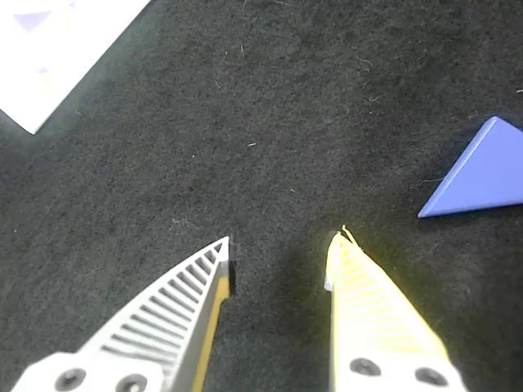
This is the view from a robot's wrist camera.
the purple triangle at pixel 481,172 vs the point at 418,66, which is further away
the point at 418,66
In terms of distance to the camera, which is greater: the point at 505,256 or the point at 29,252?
the point at 29,252
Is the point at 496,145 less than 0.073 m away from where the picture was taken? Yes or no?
no
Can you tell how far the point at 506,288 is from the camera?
0.132 m
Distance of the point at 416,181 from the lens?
0.145 m
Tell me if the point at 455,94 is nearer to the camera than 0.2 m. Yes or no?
yes
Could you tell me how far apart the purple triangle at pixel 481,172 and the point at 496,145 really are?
0.012 m
